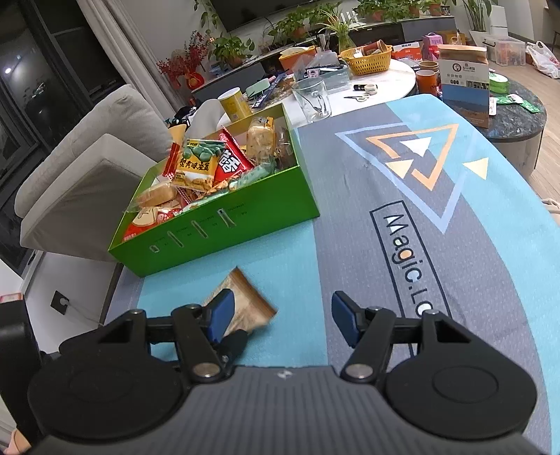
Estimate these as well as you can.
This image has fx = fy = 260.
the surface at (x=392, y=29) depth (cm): 165.8
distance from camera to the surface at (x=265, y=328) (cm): 22.2
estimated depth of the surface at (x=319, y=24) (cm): 171.9
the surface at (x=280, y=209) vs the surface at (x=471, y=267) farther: surface at (x=280, y=209)
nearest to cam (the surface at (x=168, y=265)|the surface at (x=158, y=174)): surface at (x=168, y=265)
